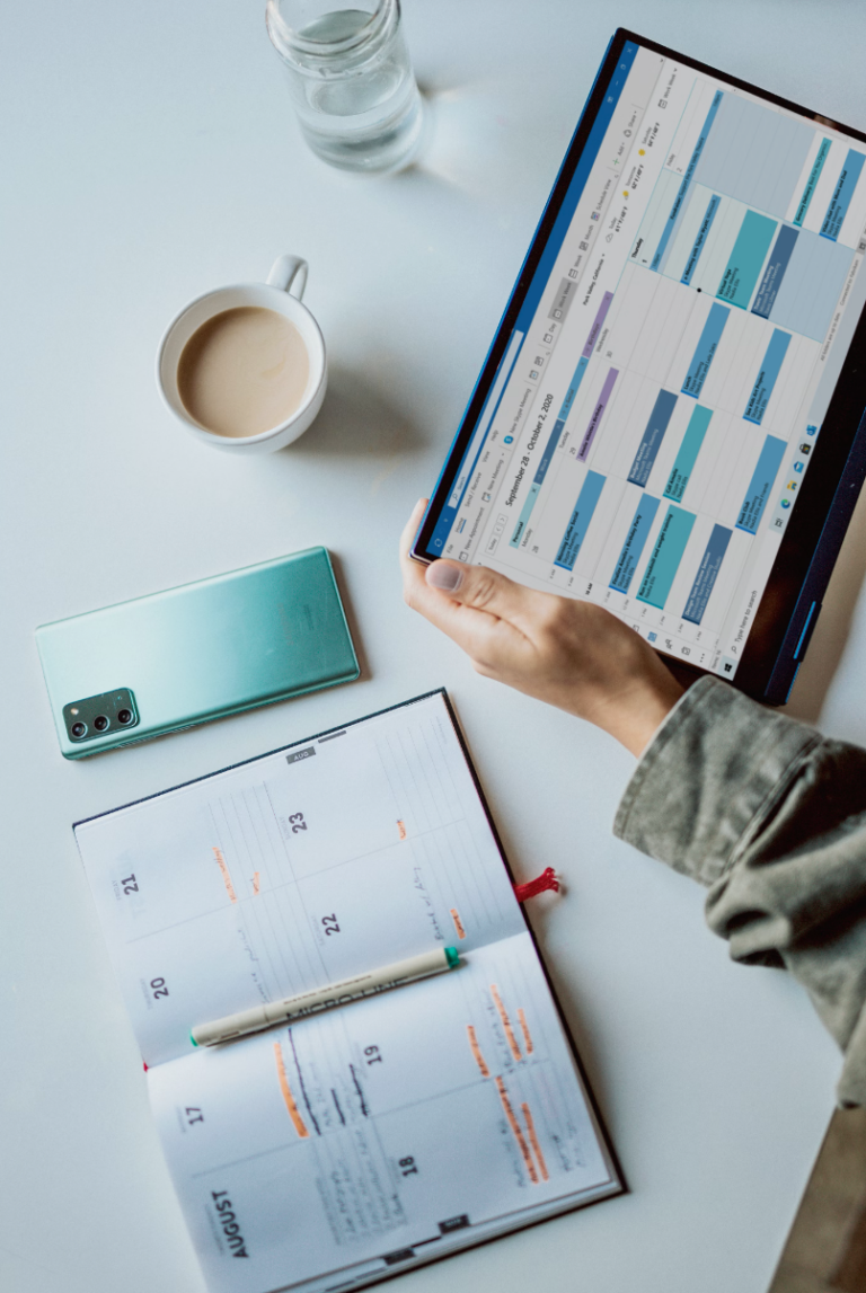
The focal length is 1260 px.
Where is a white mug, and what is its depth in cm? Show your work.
Location: (235, 300)
Opposite edges: (213, 448), (289, 256)
Size in the image = √((289 - 213)² + (448 - 256)²) = 206 px
Physical size ≈ 10.5 cm
Depth = focal length × physical size / size in the image = 1260 × 10.5 / 206 = 64.2 cm
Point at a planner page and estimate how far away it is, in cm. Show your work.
Location: (298, 871)
Opposite edges: (107, 941), (479, 806)
Size in the image = √((479 - 107)² + (941 - 806)²) = 396 px
Physical size ≈ 20.4 cm
Depth = focal length × physical size / size in the image = 1260 × 20.4 / 396 = 64.9 cm
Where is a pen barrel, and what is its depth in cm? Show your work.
Location: (325, 997)
Opposite edges: (193, 1038), (453, 956)
Size in the image = √((453 - 193)² + (1038 - 956)²) = 273 px
Physical size ≈ 13.8 cm
Depth = focal length × physical size / size in the image = 1260 × 13.8 / 273 = 63.7 cm
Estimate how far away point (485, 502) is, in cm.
62.1
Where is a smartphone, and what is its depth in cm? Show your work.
Location: (196, 652)
Opposite edges: (50, 696), (342, 610)
Size in the image = √((342 - 50)² + (696 - 610)²) = 304 px
Physical size ≈ 16.1 cm
Depth = focal length × physical size / size in the image = 1260 × 16.1 / 304 = 66.7 cm
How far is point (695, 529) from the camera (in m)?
0.625
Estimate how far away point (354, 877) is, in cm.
64.8
